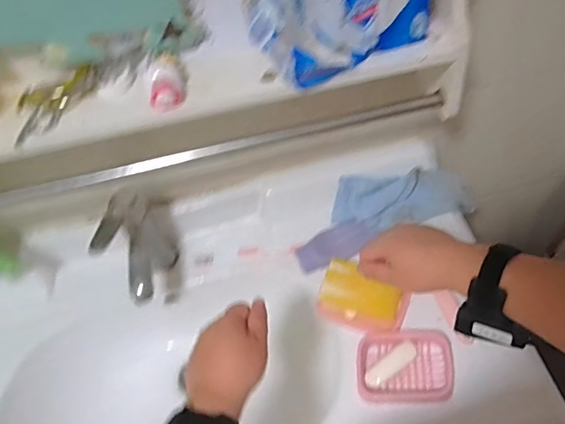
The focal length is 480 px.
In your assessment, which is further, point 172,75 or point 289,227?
point 289,227

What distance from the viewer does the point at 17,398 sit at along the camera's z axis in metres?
0.736

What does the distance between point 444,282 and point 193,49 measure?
1.238 feet

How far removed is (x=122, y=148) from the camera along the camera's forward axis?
673 mm

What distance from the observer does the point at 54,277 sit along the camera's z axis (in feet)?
2.651

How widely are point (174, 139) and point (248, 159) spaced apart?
12.9 cm

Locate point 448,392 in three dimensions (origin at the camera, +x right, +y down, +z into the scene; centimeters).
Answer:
(21.4, 23.2, 59.6)

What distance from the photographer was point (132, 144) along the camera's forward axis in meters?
0.668

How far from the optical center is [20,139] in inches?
20.61

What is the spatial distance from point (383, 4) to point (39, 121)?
371 mm

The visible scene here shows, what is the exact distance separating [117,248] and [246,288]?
22.6cm

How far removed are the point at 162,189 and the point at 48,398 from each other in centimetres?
34.1

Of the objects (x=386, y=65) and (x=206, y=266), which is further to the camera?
(x=206, y=266)

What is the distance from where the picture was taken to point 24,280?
0.798m

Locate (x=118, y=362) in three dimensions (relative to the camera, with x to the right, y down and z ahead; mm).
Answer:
(-254, 237, 804)

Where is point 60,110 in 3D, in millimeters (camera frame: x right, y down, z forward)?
(-224, -104, 530)

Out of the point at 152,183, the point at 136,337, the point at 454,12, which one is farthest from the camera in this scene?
the point at 136,337

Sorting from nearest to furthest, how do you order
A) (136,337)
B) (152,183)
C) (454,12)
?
(454,12), (152,183), (136,337)

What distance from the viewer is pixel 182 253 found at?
798mm

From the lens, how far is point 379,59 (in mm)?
530

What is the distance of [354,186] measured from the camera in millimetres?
768

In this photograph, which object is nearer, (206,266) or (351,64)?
(351,64)

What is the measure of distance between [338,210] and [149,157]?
0.296 meters
